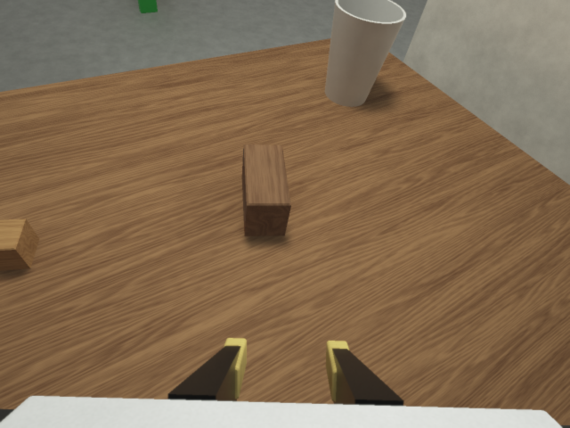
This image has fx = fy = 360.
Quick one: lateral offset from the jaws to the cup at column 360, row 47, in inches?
right by 3.2in
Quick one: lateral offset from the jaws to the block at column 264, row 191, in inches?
left by 0.8in
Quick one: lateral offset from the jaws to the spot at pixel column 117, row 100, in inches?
left by 8.1in
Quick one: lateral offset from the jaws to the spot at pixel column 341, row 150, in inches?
right by 2.4in
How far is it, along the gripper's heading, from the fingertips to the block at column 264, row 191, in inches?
7.2in
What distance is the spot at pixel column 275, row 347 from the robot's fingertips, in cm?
14.7cm
